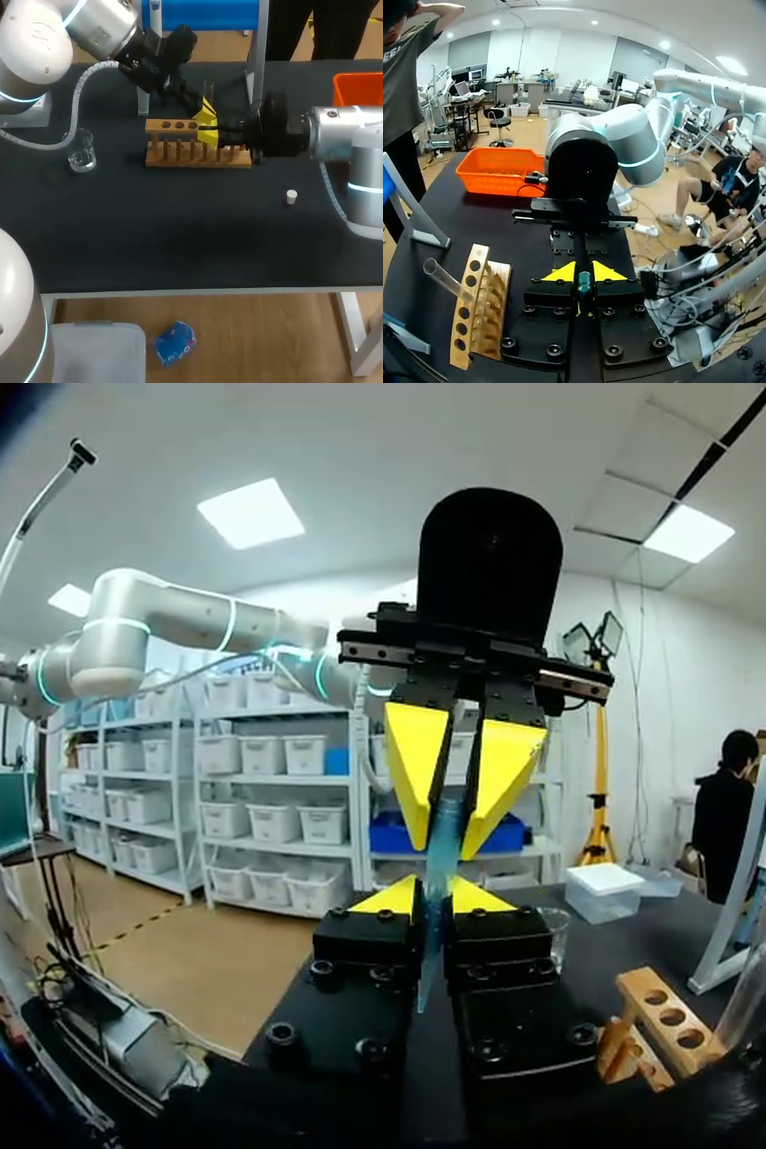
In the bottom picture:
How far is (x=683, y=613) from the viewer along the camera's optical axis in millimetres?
1941

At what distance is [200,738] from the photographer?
2022mm

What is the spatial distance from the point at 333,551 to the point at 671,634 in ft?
9.781

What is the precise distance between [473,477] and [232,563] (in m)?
1.980

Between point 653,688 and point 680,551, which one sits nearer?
point 680,551

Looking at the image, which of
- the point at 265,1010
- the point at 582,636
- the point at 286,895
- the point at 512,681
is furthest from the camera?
the point at 286,895

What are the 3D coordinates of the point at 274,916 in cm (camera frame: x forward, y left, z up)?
(204.2, 76.9, -100.9)

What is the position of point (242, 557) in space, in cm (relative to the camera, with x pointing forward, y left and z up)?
(218.6, 121.7, 164.7)

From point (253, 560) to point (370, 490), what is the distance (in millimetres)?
1212

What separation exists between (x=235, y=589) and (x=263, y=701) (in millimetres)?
1531

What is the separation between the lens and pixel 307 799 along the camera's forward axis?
2430 mm

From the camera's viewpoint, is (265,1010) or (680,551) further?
(680,551)

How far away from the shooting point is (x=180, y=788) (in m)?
2.297

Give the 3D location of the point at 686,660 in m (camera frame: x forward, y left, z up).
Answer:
(1.956, -2.645, 0.948)

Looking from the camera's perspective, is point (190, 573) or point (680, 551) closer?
point (680, 551)

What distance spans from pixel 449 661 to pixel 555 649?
251.3 cm

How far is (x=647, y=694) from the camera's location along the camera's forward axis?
2046mm

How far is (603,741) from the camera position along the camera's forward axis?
1579 millimetres

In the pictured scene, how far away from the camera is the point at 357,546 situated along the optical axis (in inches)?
84.51

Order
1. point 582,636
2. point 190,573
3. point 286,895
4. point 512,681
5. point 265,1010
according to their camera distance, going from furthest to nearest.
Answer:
point 190,573, point 286,895, point 582,636, point 265,1010, point 512,681

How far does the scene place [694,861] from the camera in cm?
142.9

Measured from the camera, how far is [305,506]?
5.476 feet

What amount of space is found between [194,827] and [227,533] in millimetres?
2162
